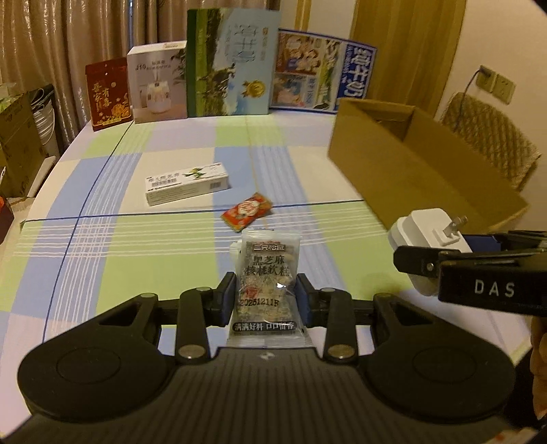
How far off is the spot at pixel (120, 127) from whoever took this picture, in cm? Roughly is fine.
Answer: Its depth is about 52 centimeters.
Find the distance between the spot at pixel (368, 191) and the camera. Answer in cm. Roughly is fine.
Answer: Roughly 39 centimeters from the viewpoint.
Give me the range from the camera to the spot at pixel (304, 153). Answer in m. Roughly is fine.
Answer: 0.49 meters.
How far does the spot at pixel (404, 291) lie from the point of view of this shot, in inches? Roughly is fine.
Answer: 11 inches from the camera.
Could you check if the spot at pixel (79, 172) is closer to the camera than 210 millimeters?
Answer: No.
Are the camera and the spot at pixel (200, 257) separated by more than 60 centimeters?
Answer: No.
